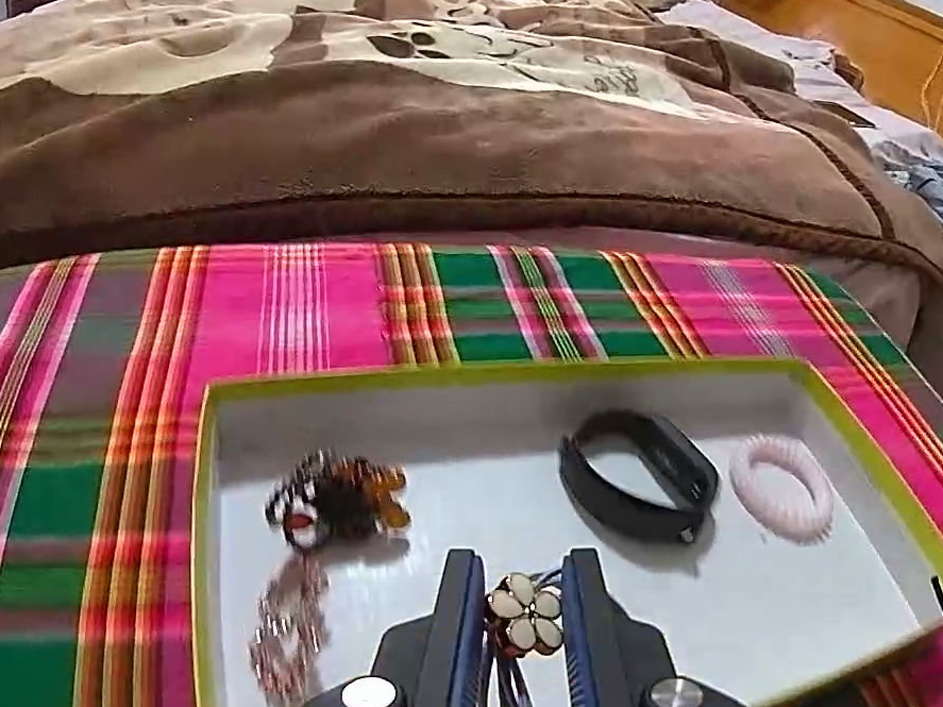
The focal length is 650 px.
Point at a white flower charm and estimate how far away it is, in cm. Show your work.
Pixel: (524, 609)
Edges: (521, 573), (528, 653)
Span in pixels = √((528 - 521)² + (653 - 573)²) = 80 px
Real span ≈ 1.5 cm
Distance = focal length × real span / span in pixels = 650 × 1.5 / 80 = 12.2 cm
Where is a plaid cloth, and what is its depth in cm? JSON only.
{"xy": [4, 642], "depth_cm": 15.3}
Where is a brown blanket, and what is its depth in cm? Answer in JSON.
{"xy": [164, 105], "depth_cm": 56.1}
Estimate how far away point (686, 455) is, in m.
0.264
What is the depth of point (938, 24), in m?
1.233
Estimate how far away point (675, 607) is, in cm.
22.8
